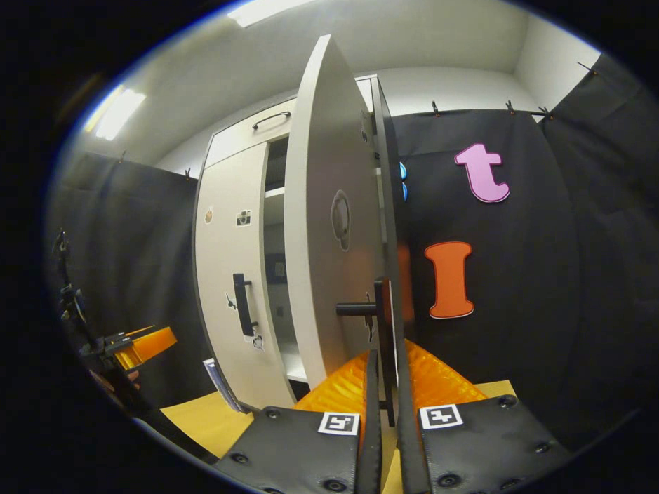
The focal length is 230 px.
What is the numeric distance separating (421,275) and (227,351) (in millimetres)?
702

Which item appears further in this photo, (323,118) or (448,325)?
(448,325)

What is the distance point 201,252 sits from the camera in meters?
0.537

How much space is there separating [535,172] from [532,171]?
17 millimetres

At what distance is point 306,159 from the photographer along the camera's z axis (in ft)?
0.426

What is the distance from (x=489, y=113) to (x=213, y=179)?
1.147m

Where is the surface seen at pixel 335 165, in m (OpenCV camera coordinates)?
(0.002, -0.077, 0.177)

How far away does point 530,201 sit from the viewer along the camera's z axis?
571 mm

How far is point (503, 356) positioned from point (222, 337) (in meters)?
0.965

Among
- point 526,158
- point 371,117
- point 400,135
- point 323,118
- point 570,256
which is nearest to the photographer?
point 323,118

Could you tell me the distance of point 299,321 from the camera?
0.410ft

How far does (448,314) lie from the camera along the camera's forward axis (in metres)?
0.708

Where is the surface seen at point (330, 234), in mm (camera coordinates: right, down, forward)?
(1, -10, 158)

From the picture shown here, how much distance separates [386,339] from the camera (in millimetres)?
122

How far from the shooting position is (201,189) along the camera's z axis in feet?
1.860

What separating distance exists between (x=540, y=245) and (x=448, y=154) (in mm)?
550

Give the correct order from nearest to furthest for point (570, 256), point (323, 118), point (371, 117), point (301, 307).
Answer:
point (301, 307)
point (323, 118)
point (371, 117)
point (570, 256)

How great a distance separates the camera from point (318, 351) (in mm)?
121

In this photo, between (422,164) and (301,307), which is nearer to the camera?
(301,307)

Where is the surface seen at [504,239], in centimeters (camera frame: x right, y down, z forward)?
(61.3, -3.6, 62.3)

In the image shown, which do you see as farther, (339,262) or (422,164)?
(422,164)

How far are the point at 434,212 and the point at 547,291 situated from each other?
22.36 inches

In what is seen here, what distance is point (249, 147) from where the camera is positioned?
0.506m
